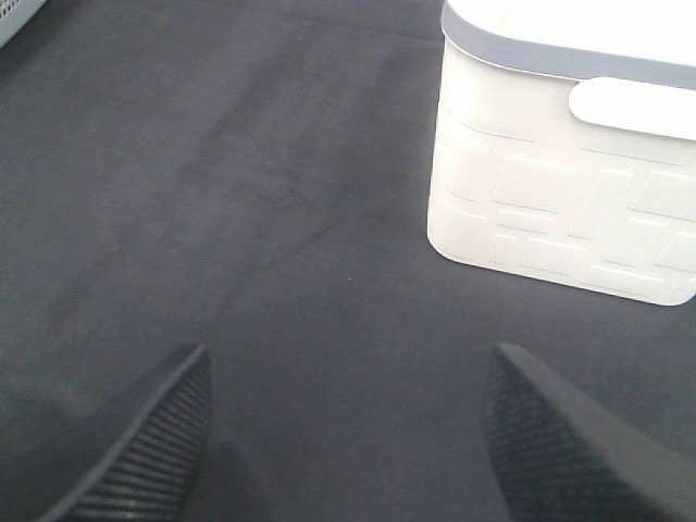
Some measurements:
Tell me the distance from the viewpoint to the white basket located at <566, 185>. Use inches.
14.2 inches
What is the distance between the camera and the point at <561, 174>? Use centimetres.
35.4 centimetres
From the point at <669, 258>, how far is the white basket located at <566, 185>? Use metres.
0.103 metres
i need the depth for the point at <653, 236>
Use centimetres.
37.7 centimetres
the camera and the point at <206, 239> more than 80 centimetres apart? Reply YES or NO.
NO
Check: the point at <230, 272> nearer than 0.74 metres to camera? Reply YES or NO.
YES
